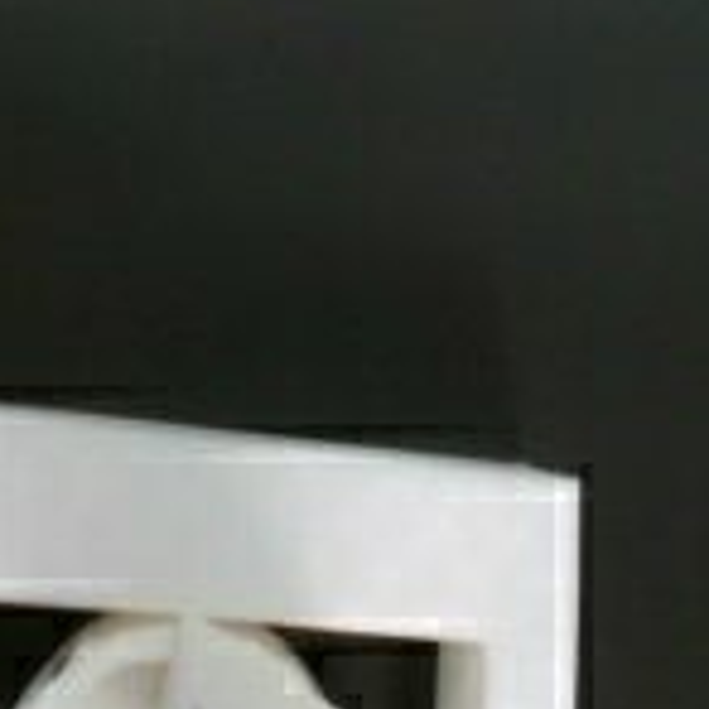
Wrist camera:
The photo places point [479, 36] at a depth of 190 millimeters.
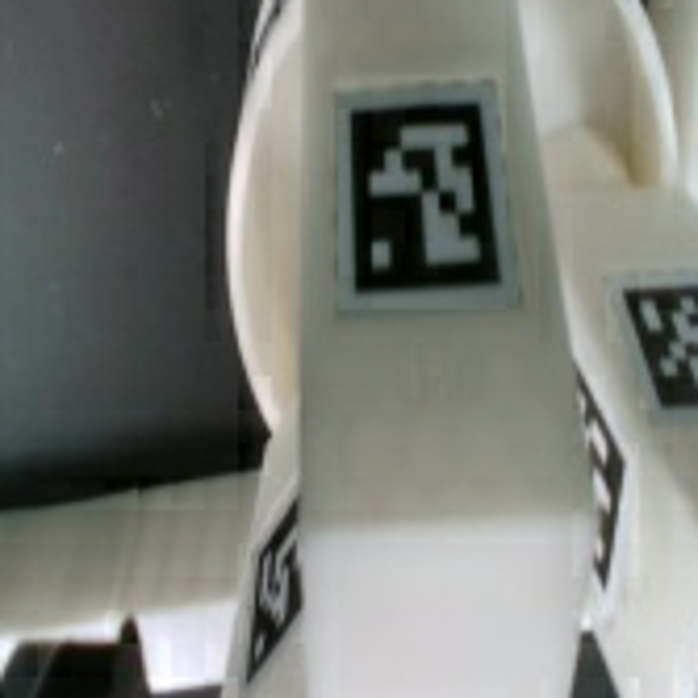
The photo places point [386, 27] at a depth of 106 millimeters.
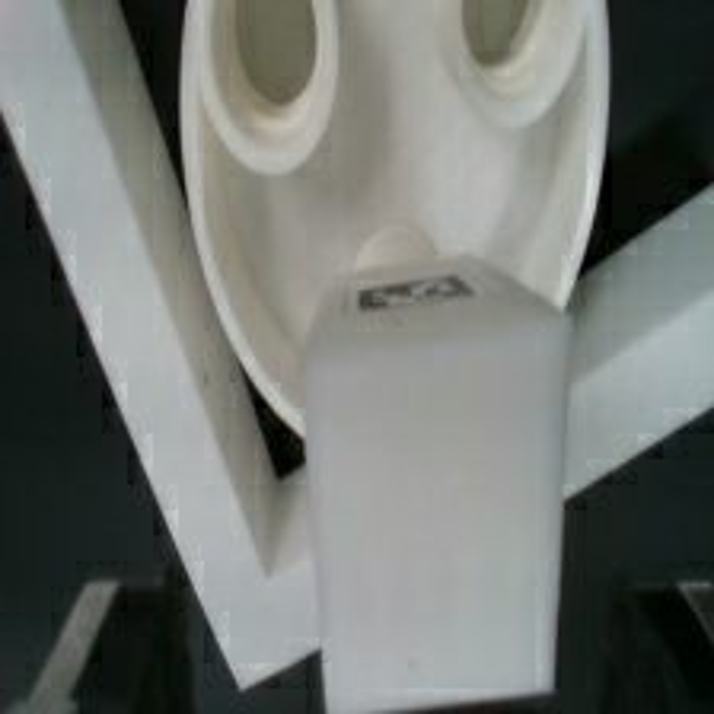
The photo places point [667, 502] at a depth of 183 millimeters.
